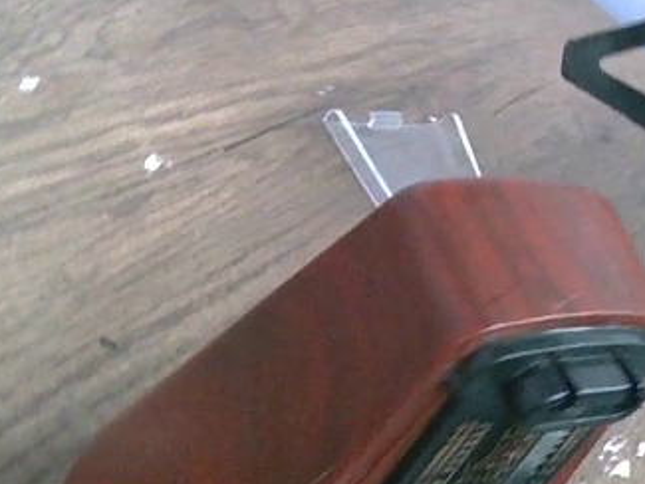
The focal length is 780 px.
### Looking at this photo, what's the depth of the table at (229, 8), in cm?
It's about 45.5 cm away.

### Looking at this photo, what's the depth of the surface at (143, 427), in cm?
It's about 16.2 cm away.

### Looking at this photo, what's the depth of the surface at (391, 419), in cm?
It's about 9.7 cm away.

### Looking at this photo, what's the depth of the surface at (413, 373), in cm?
It's about 9.4 cm away.

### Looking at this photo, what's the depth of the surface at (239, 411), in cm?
It's about 12.7 cm away.

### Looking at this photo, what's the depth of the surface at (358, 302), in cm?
It's about 10.4 cm away.

